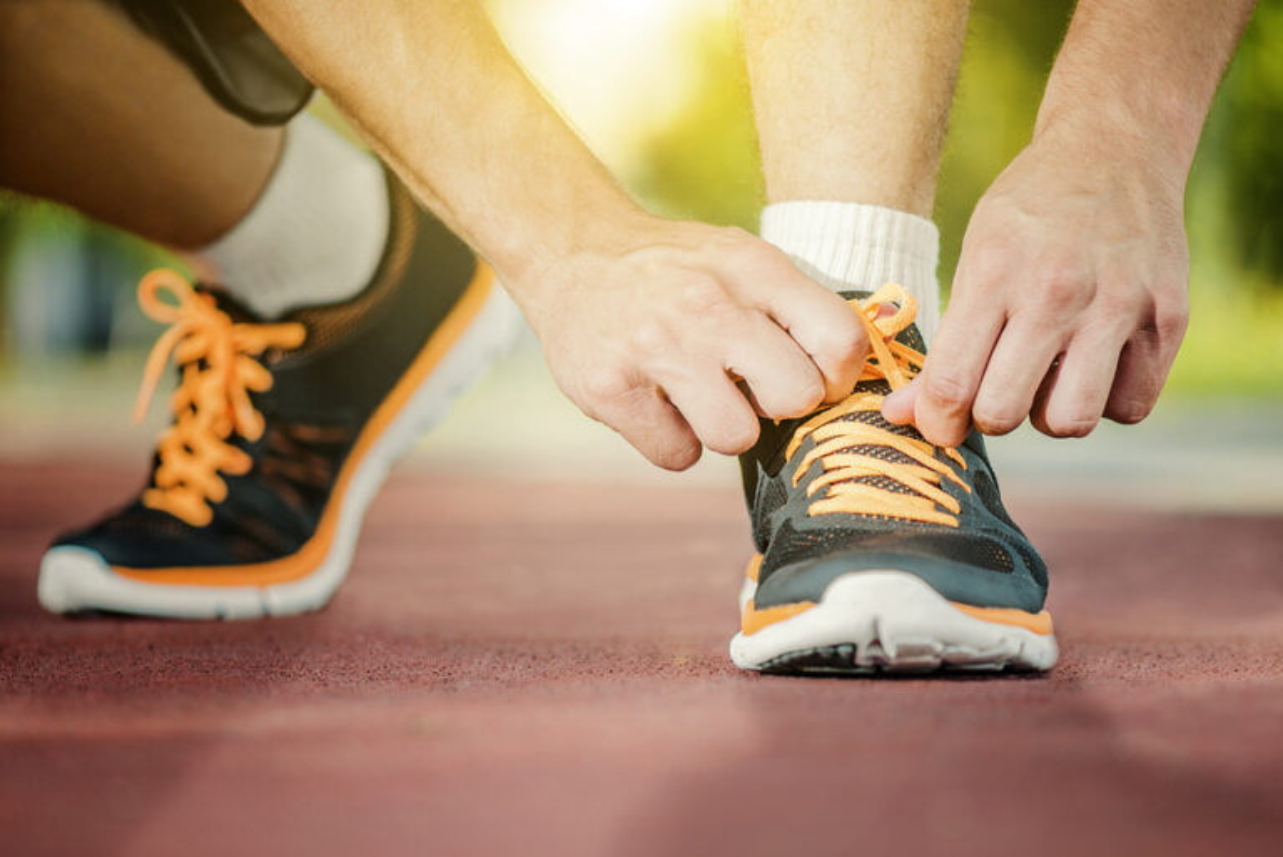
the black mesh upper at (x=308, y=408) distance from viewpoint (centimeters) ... 86.5
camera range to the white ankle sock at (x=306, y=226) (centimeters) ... 85.5
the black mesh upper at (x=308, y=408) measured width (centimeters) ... 9.7
